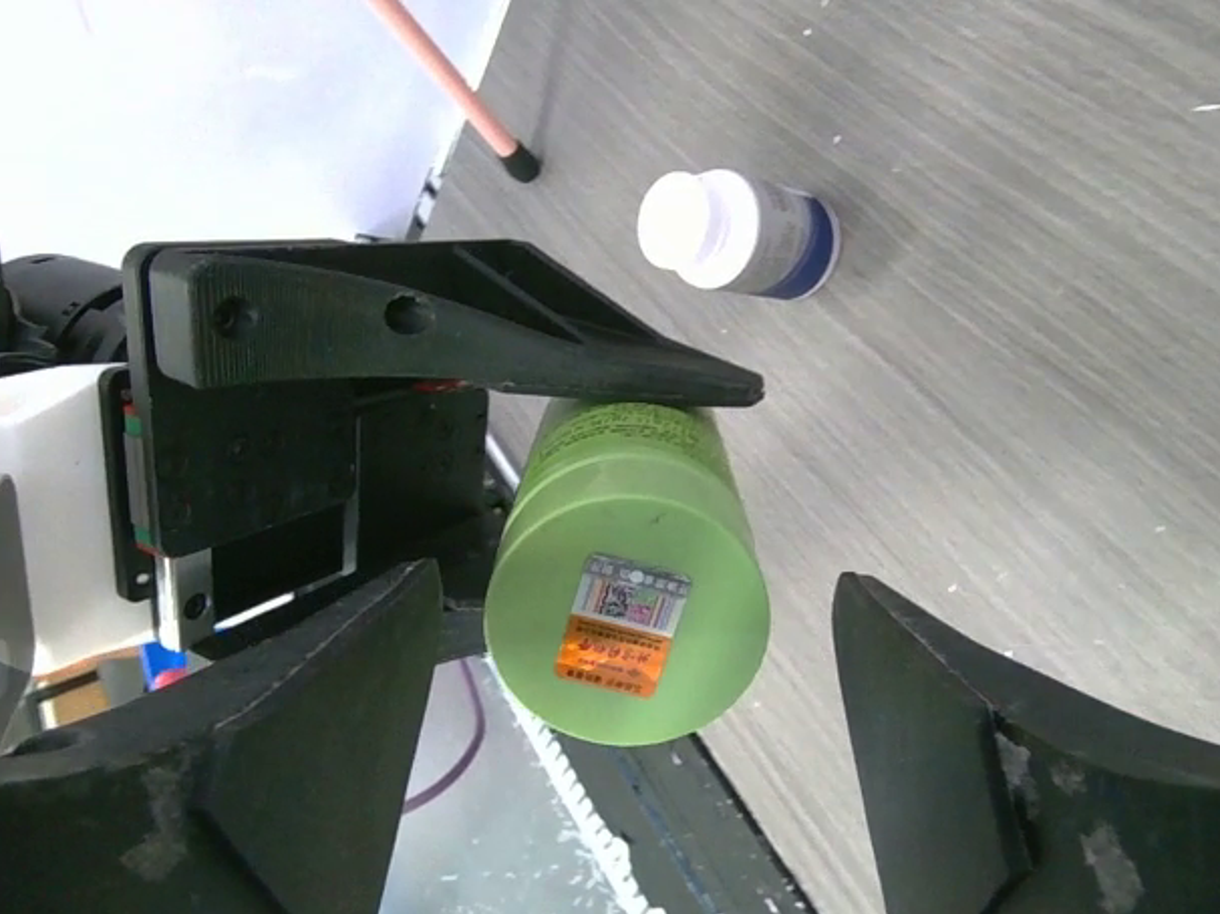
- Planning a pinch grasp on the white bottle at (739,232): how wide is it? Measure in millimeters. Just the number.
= 46
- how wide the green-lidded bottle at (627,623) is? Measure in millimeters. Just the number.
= 45
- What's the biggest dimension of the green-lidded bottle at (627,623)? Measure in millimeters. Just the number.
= 69
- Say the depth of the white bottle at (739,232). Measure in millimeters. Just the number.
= 360
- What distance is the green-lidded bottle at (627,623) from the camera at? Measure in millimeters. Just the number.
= 149
